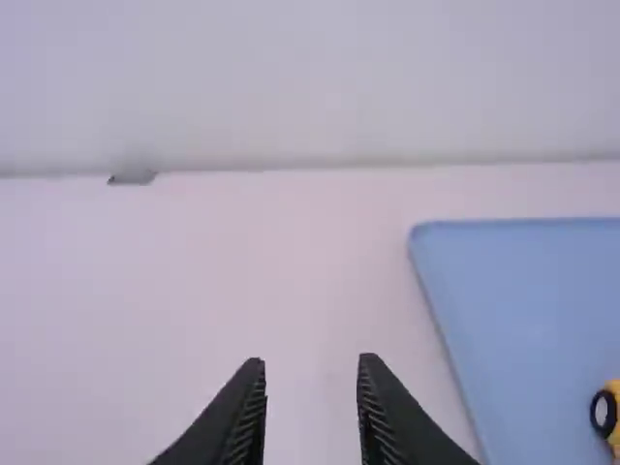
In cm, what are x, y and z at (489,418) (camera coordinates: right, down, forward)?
(11.9, 12.1, 25.1)

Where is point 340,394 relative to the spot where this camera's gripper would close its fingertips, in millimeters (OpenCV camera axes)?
(20, 78, 176)

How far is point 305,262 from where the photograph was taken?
38.5 centimetres

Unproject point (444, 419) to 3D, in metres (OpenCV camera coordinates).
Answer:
(0.090, 0.124, 0.255)

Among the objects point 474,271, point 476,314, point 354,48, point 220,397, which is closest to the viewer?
point 220,397

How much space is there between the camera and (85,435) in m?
0.25

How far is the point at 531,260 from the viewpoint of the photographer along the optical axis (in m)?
0.38

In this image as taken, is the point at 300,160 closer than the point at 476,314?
No

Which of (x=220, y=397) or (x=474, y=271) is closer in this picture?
(x=220, y=397)

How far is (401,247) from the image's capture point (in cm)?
40.2

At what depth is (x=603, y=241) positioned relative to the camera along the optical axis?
404mm

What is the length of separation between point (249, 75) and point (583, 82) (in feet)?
1.50

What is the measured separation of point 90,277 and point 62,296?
2.9 centimetres

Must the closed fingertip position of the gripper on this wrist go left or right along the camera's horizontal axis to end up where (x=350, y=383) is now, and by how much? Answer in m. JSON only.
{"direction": "right", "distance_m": 0.028}

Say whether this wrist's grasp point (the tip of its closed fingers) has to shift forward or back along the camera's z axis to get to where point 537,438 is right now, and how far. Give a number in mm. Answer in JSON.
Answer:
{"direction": "forward", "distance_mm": 144}

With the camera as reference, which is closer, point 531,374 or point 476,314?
point 531,374

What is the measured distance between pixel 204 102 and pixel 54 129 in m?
0.23

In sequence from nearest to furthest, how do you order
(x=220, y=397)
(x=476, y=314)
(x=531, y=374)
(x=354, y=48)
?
(x=220, y=397)
(x=531, y=374)
(x=476, y=314)
(x=354, y=48)

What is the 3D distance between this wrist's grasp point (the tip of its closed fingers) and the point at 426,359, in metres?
0.23

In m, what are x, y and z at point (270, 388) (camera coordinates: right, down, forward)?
(-0.029, 0.110, 0.275)

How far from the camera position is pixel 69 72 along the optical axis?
0.50 m

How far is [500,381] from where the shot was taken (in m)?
0.27

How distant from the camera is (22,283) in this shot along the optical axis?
364mm

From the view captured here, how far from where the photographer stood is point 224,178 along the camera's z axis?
1.728 feet

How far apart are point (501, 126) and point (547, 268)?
26.9 centimetres

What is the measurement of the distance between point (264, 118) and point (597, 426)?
19.05 inches

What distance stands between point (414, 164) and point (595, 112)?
0.26m
